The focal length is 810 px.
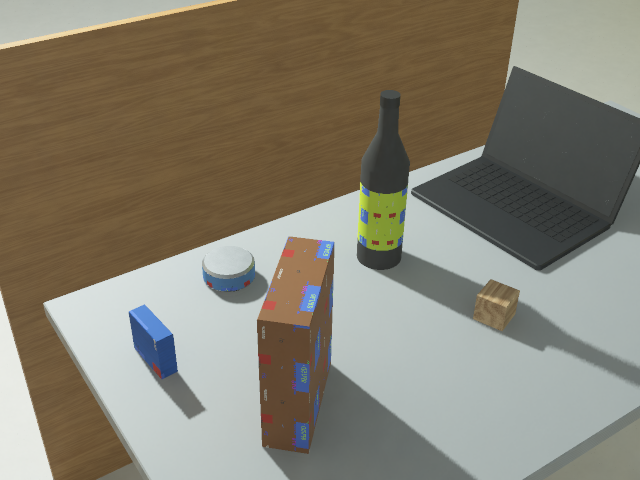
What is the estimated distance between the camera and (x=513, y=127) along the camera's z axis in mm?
1578

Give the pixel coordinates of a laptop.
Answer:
(542, 172)

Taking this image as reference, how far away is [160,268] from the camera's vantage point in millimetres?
1346

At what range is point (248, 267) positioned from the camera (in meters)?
1.296

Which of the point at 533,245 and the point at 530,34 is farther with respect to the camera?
the point at 530,34

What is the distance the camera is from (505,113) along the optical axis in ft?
5.210

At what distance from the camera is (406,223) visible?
1.463 metres

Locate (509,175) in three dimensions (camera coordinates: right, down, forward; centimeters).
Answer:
(36.8, -12.5, 157.7)

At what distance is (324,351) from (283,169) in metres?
0.857

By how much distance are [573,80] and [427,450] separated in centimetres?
331.7

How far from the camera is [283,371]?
0.960 meters

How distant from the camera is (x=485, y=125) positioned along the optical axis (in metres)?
2.205

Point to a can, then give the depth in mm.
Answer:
[228, 268], 1292 mm

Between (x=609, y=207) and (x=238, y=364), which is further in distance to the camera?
(x=609, y=207)

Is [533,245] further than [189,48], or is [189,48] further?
[189,48]

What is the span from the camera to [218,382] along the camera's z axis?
1139 millimetres

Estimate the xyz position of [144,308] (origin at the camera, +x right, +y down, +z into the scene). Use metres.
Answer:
(-0.249, 0.097, 1.154)

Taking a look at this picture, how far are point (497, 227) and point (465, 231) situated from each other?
0.056m

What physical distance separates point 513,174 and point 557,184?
95mm
